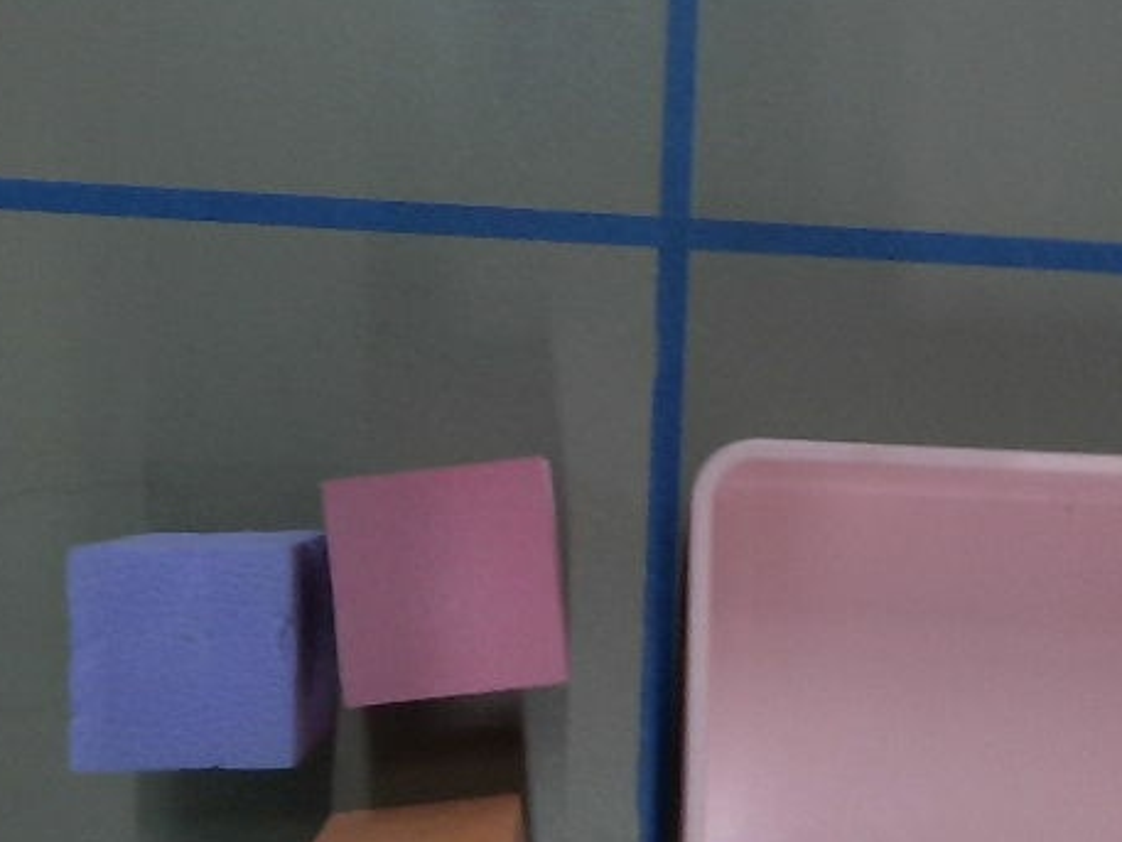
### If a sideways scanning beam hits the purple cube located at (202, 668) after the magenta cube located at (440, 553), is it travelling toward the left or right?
left

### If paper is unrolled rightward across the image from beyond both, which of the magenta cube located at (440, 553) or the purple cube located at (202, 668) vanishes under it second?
the magenta cube

